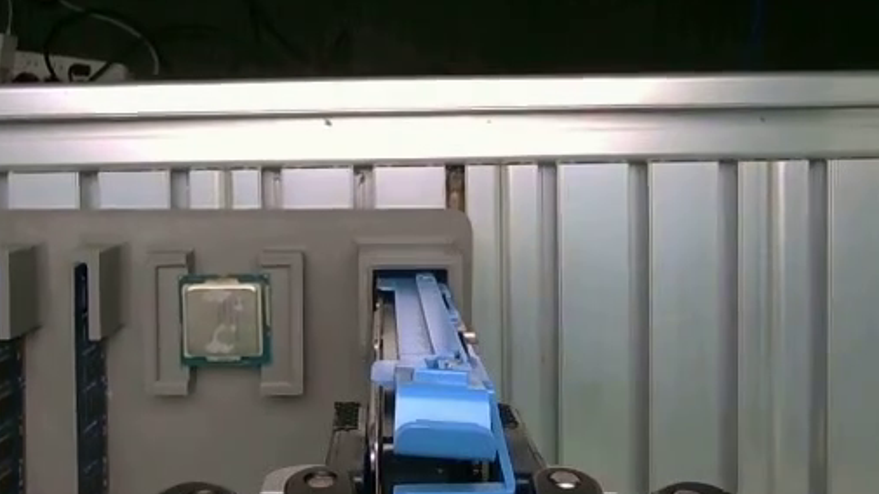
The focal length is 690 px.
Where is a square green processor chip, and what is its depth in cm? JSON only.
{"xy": [221, 319], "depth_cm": 27.9}
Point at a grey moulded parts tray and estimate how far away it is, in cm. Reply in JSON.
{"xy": [328, 237], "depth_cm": 29.2}
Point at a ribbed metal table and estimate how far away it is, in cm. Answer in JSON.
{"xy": [702, 315], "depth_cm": 30.1}
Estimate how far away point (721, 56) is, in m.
1.130
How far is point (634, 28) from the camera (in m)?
1.126
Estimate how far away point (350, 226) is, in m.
0.293
